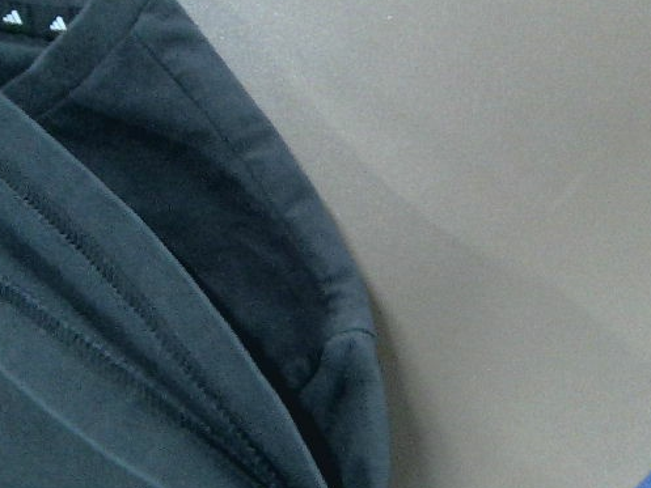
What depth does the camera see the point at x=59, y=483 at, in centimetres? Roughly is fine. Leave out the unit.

20

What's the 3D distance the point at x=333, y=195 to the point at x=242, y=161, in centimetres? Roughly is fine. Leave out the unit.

3

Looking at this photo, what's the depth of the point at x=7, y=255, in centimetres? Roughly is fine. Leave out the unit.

19

